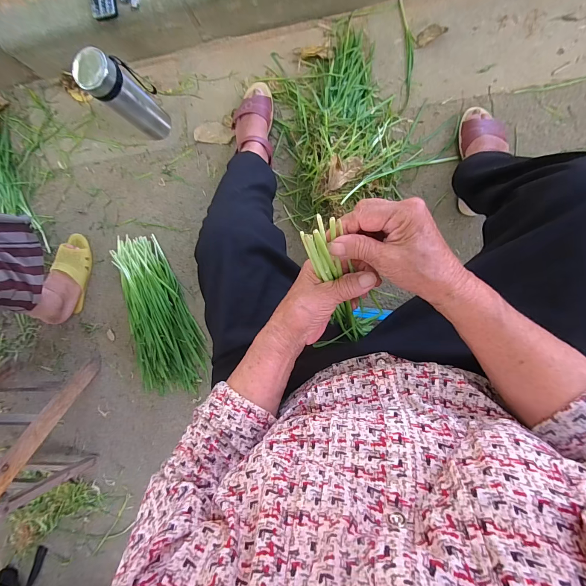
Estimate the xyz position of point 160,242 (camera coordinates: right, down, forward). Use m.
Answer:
(-0.385, -0.147, 0.866)

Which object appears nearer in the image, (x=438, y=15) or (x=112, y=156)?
(x=438, y=15)

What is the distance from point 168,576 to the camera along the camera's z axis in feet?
0.61

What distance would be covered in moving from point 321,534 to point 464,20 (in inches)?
40.19

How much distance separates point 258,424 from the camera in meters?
0.30

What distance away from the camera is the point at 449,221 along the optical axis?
2.427ft

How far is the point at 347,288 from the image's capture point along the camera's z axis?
30.3 centimetres

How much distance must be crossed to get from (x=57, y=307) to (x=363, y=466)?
96.3 centimetres

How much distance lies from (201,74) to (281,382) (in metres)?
0.89

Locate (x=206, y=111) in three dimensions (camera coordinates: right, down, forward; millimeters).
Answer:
(-239, -499, 818)

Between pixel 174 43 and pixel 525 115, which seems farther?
pixel 174 43

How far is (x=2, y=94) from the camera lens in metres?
0.92

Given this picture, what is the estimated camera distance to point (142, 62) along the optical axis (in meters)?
0.85

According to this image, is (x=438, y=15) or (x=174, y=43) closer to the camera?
(x=438, y=15)

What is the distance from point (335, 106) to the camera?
2.295 ft

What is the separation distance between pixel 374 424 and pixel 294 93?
2.679 feet

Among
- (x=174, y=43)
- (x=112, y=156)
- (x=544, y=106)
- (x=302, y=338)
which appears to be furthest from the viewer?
(x=112, y=156)

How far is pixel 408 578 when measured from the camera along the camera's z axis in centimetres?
14.6

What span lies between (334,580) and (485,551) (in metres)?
0.08

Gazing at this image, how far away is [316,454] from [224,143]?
81.3 centimetres

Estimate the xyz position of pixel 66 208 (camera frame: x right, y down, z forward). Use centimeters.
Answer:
(-69.9, -26.1, 91.9)

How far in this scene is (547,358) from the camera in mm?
236

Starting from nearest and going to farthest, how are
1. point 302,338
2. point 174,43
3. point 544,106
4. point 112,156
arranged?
point 302,338 < point 544,106 < point 174,43 < point 112,156
